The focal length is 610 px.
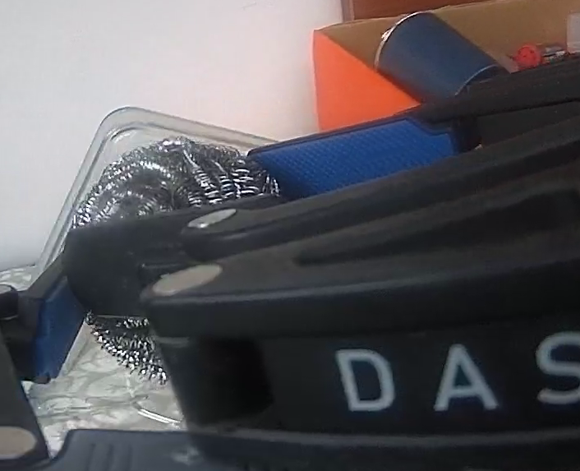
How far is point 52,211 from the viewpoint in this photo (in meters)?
0.390

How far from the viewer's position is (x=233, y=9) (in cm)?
38.3

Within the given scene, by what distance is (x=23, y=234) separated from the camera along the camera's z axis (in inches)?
15.26

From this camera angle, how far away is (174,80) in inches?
15.24

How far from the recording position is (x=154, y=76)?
14.95 inches

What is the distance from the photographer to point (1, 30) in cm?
32.5

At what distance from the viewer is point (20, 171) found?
36.9 cm

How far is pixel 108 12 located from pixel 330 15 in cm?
15.9

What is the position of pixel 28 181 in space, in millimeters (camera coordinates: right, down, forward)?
(-171, -32, 374)

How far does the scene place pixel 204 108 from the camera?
0.404 metres

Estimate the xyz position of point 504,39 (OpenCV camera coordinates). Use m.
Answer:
(0.165, -0.138, 0.423)

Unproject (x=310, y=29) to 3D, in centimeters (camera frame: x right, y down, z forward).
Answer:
(1.6, -14.3, 41.2)

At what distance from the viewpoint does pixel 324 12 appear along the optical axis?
1.354 feet
